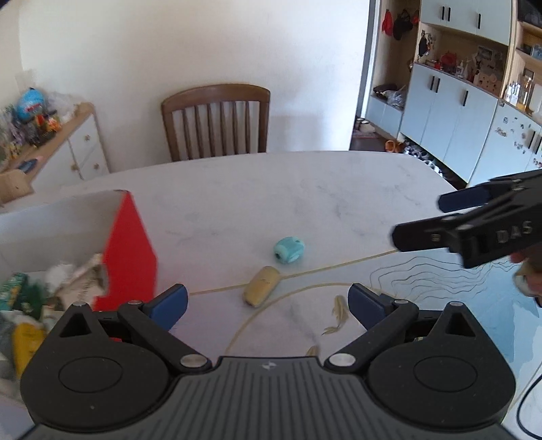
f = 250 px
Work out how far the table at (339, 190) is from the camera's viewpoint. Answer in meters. Approximately 0.426 meters
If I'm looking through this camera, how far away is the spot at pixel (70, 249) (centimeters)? Approximately 25.2 centimeters
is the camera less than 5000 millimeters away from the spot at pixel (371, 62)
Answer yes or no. Yes
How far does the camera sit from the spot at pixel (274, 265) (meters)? Approximately 0.304 meters
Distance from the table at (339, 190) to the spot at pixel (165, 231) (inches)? Approximately 11.5 inches
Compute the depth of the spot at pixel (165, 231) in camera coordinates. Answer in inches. Approximately 13.3 inches
